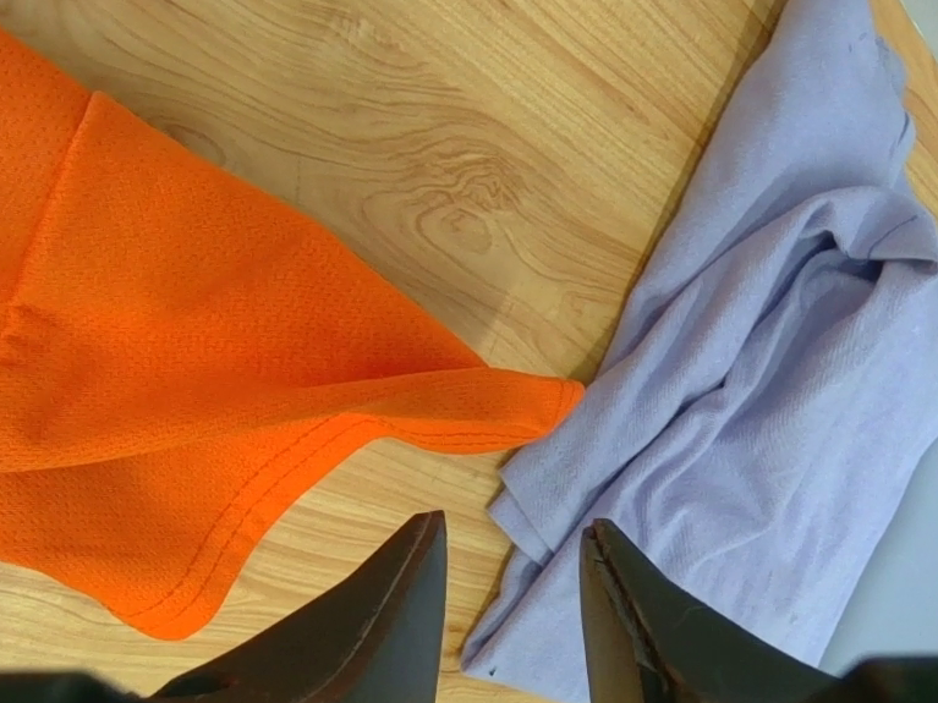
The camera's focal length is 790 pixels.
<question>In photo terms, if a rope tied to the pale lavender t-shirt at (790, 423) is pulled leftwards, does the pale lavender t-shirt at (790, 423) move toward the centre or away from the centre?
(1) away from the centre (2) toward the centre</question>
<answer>2</answer>
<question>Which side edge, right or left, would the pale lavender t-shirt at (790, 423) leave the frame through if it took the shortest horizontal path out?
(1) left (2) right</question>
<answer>2</answer>
